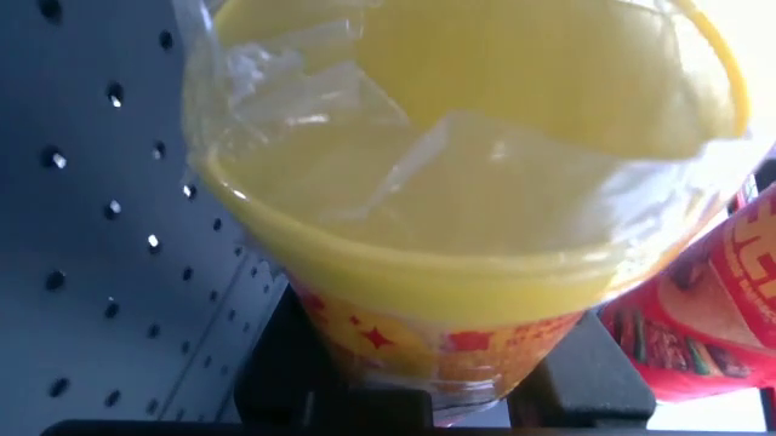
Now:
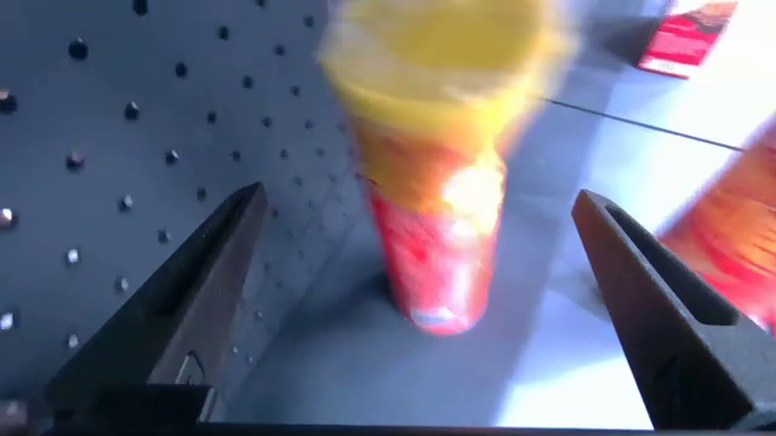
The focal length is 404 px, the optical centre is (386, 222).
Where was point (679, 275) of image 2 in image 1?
on the gripper
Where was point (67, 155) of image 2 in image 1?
out of view
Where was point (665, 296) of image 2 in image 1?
on the gripper
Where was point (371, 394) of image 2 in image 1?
out of view
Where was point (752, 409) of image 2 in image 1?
on the gripper
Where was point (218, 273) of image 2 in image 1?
on the gripper
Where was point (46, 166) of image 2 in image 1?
out of view
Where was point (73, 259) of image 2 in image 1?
out of view
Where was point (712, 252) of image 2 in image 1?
[753, 317]
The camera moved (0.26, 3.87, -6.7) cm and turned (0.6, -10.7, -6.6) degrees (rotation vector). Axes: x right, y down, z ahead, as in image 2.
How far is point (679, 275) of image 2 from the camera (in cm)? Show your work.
Match in image 1: it moves with the camera, so can't triangulate
Depth by eye: about 8.8 cm
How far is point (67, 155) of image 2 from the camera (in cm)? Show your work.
Match in image 1: out of view, so can't triangulate
Depth by eye: about 12.3 cm
